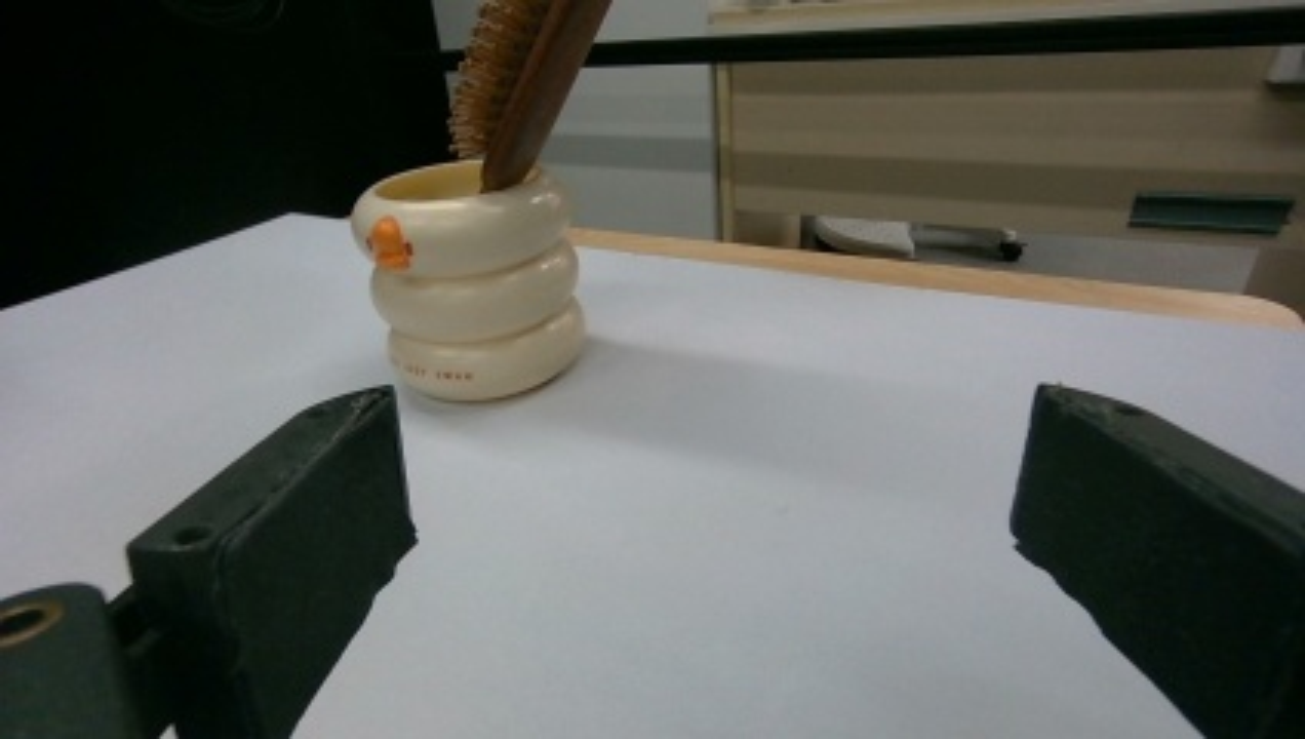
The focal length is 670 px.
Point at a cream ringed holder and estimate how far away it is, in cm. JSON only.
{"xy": [469, 284], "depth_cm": 29.7}
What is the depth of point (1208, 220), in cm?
114.2
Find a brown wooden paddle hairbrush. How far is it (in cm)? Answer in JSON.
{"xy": [518, 75], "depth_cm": 26.6}
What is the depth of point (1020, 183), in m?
1.257
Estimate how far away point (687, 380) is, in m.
0.335
